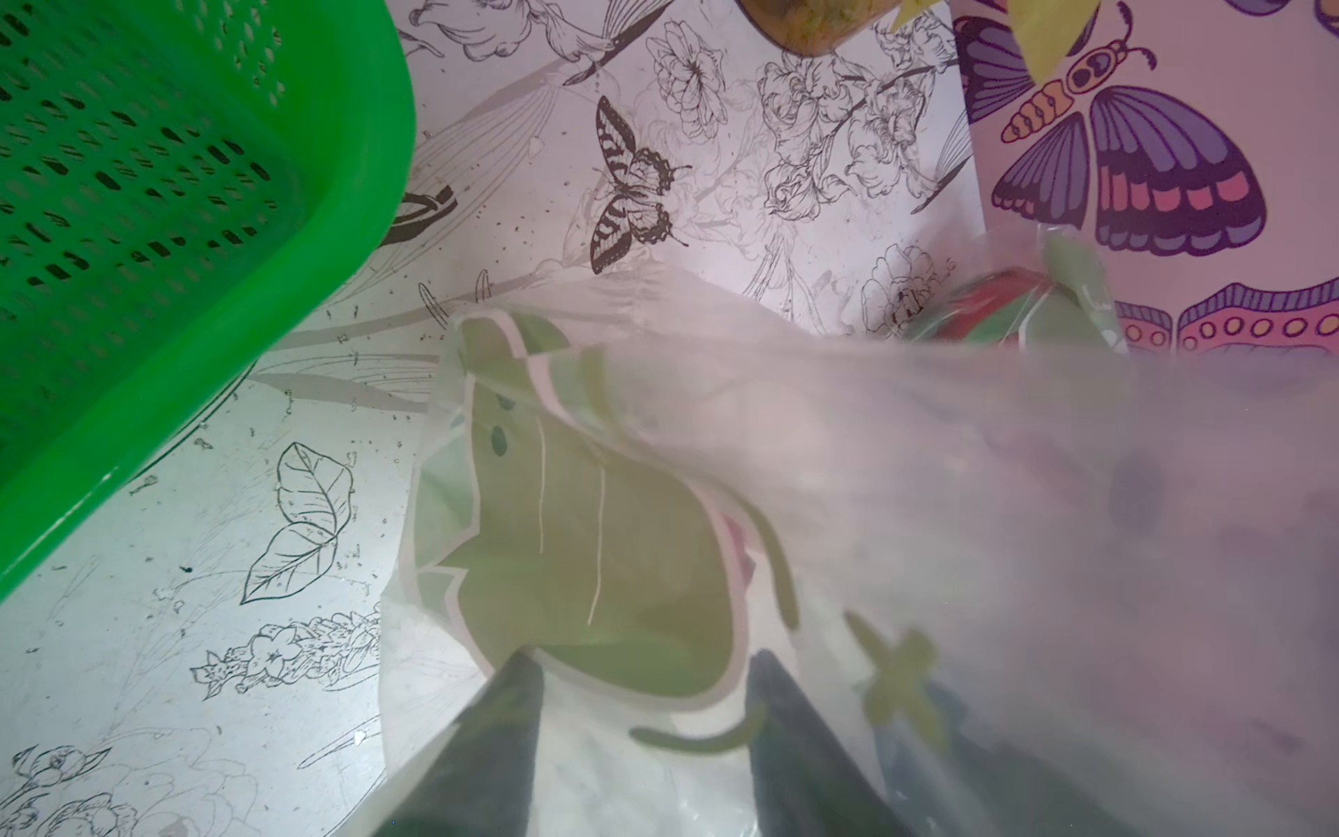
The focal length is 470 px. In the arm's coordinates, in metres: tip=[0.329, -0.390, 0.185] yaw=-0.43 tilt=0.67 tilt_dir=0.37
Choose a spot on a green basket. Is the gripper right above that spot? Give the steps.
Green basket: pixel (206, 137)
Going straight down, the gripper lands at: (489, 512)
Gap right in the image ≈ -0.108 m
Gap up in the image ≈ 0.152 m
Image right, in the arm's axes = (cos(yaw), sin(yaw)) = (cos(-0.43), sin(-0.43)) = (0.909, -0.417)
Image up, in the arm's axes = (-sin(yaw), cos(yaw)) = (0.417, 0.909)
Move = gap right × image right + gap up × image up = -0.108 × (0.909, -0.417) + 0.152 × (0.417, 0.909) = (-0.035, 0.183) m
New position = tip + move = (0.329, -0.390) + (-0.035, 0.183) = (0.294, -0.207) m
Length of the move = √((-0.035)² + 0.183²) = 0.186 m
Lined up (within 0.02 m)? 0.186 ≥ 0.02, so no
